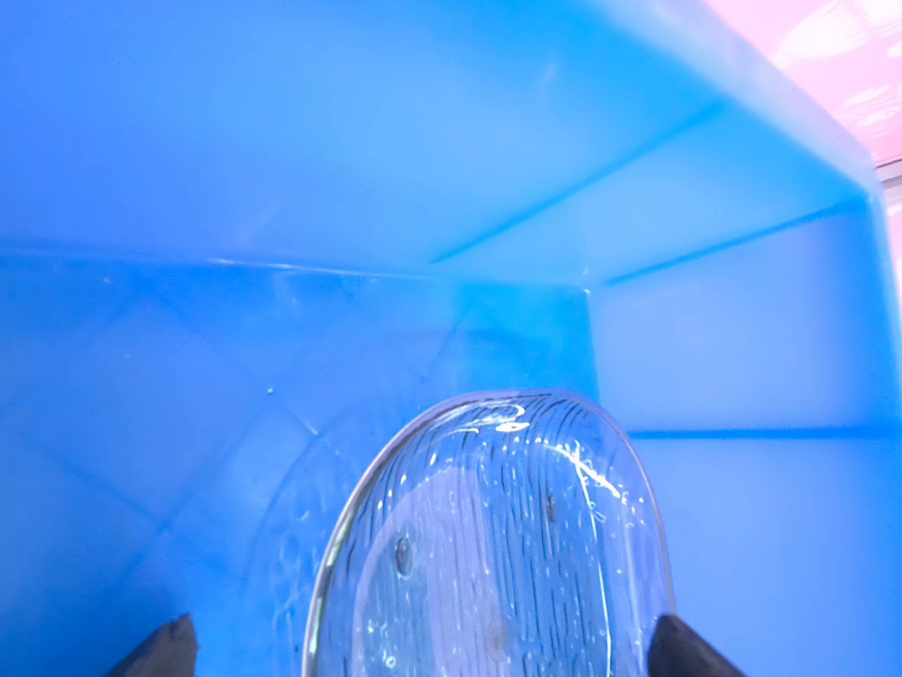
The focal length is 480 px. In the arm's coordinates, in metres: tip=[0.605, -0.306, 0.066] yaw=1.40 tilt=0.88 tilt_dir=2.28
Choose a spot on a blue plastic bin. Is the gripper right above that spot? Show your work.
Blue plastic bin: pixel (116, 432)
Spot straight below the gripper: (341, 601)
Offset right in the image ~ -0.051 m
Offset up in the image ~ 0.039 m
Image right, in the arm's axes = (cos(yaw), sin(yaw)) = (cos(1.40), sin(1.40)) = (0.170, 0.985)
Image up, in the arm's axes = (-sin(yaw), cos(yaw)) = (-0.985, 0.170)
Move = offset right * image right + offset up * image up = -0.051 * (0.170, 0.985) + 0.039 * (-0.985, 0.170) = (-0.047, -0.044) m
Goal = tip + move = (0.605, -0.306) + (-0.047, -0.044) = (0.558, -0.350) m
Distance to move = sqrt((-0.047)**2 + (-0.044)**2) = 0.064 m
Lined up (within 0.02 m)? 0.064 >= 0.02, so no
